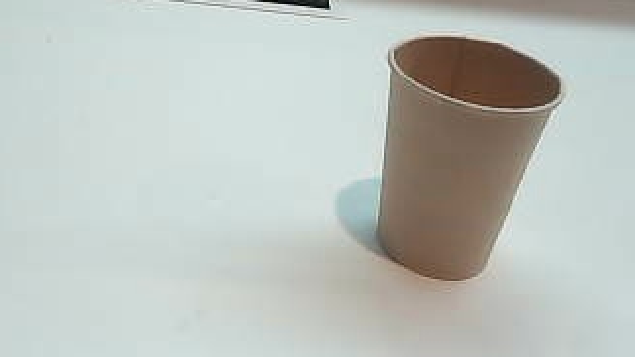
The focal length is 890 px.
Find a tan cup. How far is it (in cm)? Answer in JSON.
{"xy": [465, 153], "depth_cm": 36.3}
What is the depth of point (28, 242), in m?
0.389
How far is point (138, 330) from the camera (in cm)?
34.7
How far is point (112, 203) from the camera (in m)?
0.423
